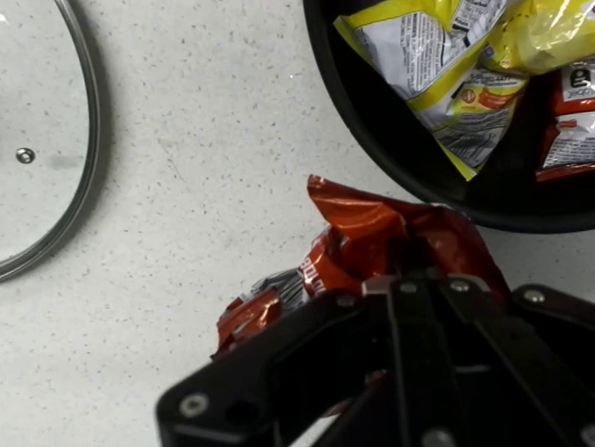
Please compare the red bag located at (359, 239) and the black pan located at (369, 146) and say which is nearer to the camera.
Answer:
The red bag.
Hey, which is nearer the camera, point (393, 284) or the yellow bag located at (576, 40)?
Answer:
Point (393, 284).
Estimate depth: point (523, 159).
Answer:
28.9 centimetres.
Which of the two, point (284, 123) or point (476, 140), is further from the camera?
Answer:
Point (284, 123).
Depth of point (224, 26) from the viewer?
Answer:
28.0 centimetres.
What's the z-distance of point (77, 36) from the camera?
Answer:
27.7 centimetres.
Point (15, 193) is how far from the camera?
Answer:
32.4 centimetres.
